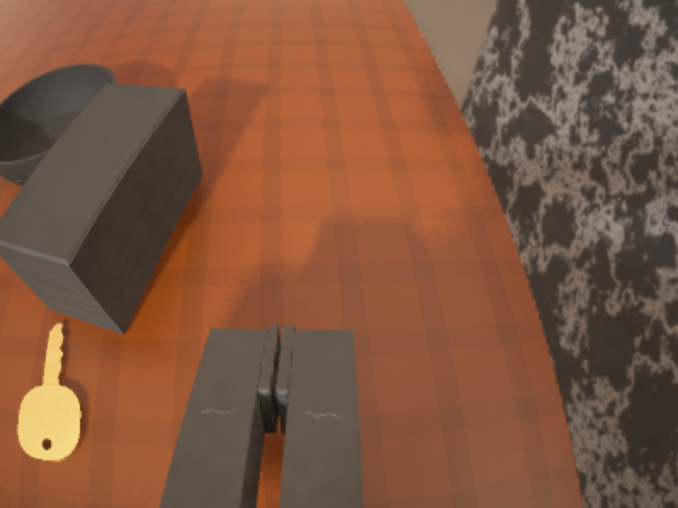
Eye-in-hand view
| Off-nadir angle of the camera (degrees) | 34 |
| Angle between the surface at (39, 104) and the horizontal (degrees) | 69 |
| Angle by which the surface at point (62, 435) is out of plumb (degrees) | 90 |
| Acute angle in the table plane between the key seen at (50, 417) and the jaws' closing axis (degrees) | 82 |
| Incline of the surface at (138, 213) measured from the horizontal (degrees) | 90 |
